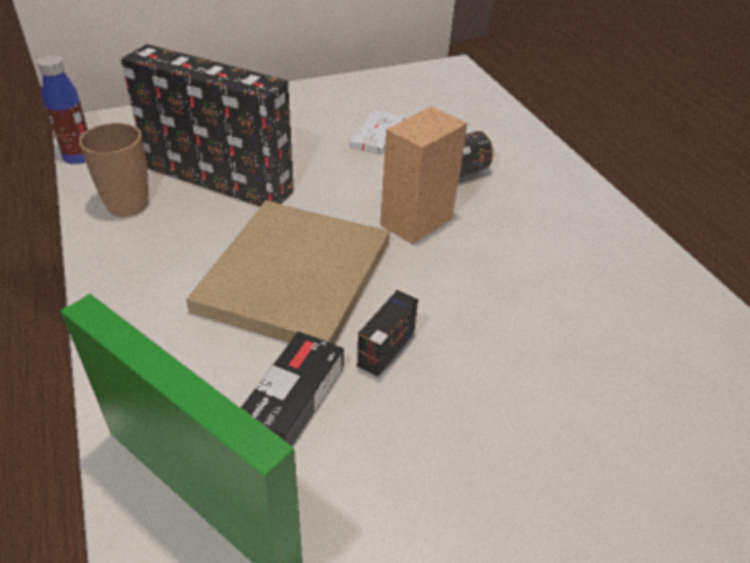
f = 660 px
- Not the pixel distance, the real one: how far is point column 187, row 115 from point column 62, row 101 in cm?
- 18 centimeters
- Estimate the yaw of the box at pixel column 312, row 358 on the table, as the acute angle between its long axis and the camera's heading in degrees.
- 22 deg
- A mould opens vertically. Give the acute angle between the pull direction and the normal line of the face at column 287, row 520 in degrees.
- 90 deg
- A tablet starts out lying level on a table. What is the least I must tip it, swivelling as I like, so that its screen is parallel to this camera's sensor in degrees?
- 48 deg
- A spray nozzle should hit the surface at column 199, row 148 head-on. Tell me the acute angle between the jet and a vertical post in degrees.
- 90 deg
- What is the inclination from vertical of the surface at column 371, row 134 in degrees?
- 89 deg
